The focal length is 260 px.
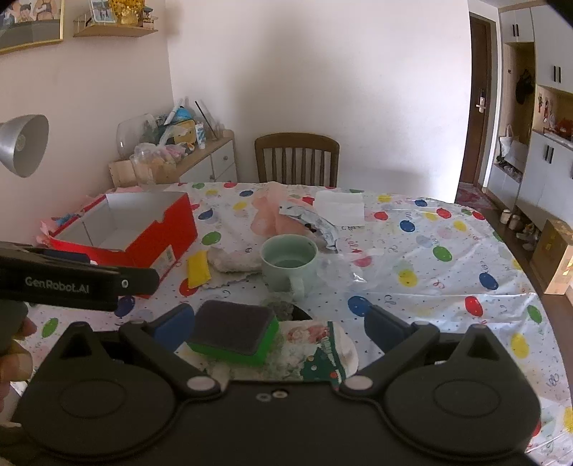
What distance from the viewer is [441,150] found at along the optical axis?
3.871ft

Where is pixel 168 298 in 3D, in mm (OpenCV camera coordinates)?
(-193, 93, 423)

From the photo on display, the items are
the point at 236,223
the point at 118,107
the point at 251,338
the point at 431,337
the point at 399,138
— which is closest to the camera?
the point at 431,337

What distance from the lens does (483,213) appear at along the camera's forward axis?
6.790ft

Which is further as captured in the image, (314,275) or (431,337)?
(314,275)

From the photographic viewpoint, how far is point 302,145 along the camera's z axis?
4.233 feet

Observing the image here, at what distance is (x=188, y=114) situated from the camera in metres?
1.25

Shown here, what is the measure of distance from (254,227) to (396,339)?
1.441 feet

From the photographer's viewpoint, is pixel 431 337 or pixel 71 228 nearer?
pixel 431 337

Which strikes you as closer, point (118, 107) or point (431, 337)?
point (431, 337)

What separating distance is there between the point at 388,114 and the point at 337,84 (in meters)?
0.29

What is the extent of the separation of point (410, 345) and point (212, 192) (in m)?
0.77

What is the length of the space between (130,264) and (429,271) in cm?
52.0

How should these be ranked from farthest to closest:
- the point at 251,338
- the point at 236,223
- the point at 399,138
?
the point at 399,138
the point at 236,223
the point at 251,338

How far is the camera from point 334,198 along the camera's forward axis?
2.221 feet

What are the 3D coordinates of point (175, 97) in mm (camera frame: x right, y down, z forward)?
(-603, -838, 1274)

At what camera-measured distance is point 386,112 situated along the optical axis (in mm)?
1145

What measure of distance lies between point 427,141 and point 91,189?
157.6 cm

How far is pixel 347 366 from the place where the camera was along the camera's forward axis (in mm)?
270

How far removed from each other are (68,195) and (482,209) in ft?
10.32

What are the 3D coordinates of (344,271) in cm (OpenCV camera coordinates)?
(10.6, 4.5, 43.5)

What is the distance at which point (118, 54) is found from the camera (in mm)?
773

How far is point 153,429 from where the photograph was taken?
3.8cm
